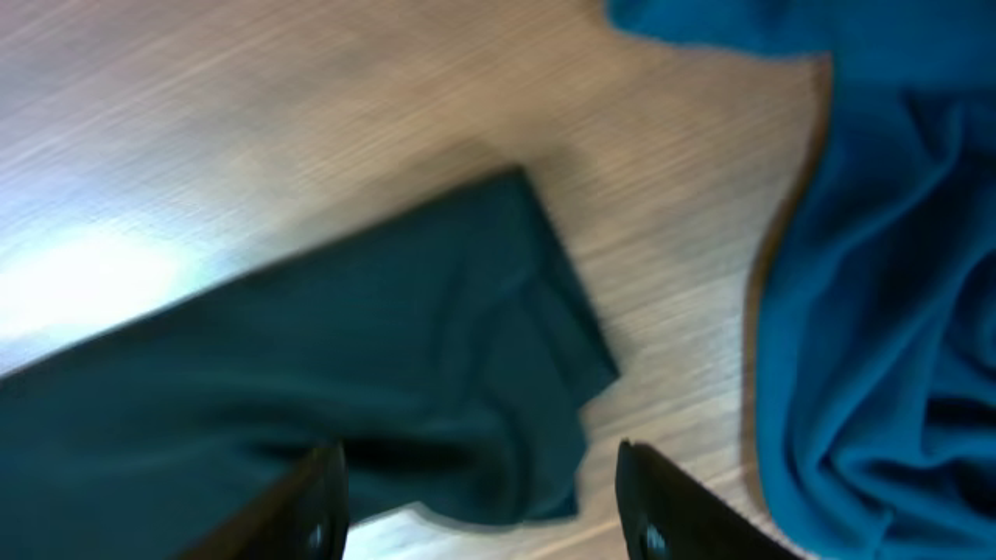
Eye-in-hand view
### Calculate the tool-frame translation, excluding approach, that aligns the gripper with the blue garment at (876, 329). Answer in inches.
The gripper should go 5.8 in to the right and 1.0 in down.

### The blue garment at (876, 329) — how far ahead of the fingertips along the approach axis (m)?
That'd be 0.096 m.

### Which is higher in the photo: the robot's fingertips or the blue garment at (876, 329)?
In the photo, the blue garment at (876, 329) appears higher than the robot's fingertips.

